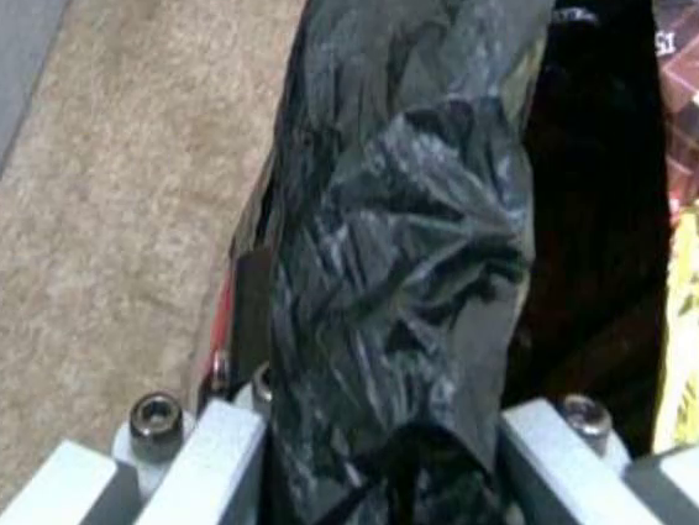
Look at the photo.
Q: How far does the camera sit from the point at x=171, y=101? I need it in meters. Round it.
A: Roughly 0.49 m from the viewpoint.
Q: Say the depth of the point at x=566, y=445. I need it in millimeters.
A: Its depth is about 90 mm.
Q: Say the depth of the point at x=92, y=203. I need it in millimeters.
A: Roughly 429 mm.
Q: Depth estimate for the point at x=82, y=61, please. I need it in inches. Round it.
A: That's 19 in.
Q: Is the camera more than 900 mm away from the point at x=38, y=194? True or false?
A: false
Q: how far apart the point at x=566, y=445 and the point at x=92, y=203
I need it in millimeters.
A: It comes to 408 mm.
